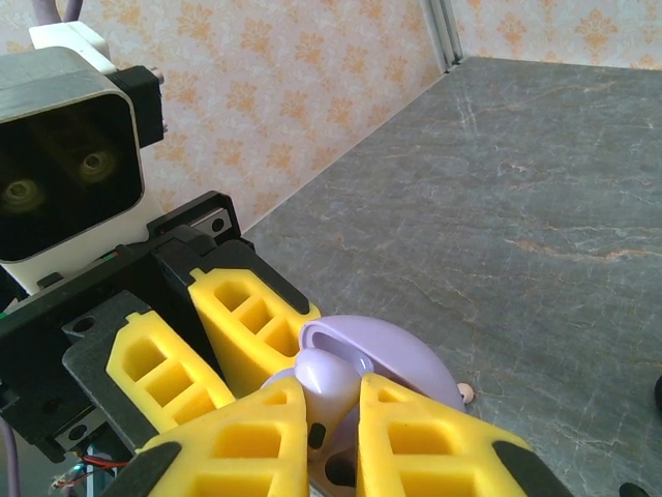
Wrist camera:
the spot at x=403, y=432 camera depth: 7.0 cm
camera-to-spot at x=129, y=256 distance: 13.5 cm
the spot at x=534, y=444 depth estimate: 29.2 cm
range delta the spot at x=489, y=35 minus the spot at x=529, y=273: 32.6 cm
